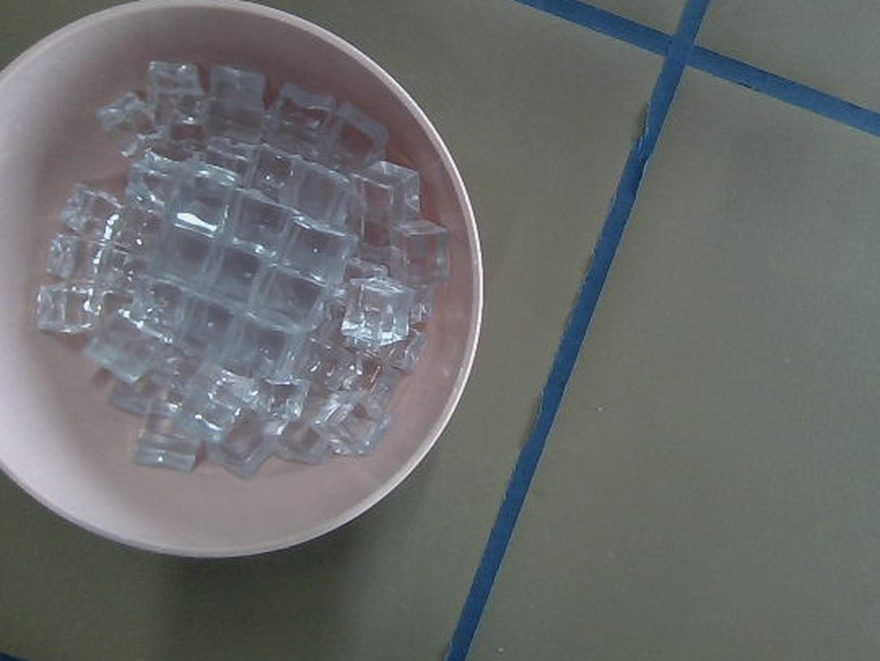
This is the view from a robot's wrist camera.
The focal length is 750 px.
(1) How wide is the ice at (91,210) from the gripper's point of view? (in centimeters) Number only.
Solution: 2.3
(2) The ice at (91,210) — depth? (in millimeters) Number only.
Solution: 321
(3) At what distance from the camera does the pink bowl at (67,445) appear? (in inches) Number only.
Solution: 12.1
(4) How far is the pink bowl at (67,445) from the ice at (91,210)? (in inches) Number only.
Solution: 3.9
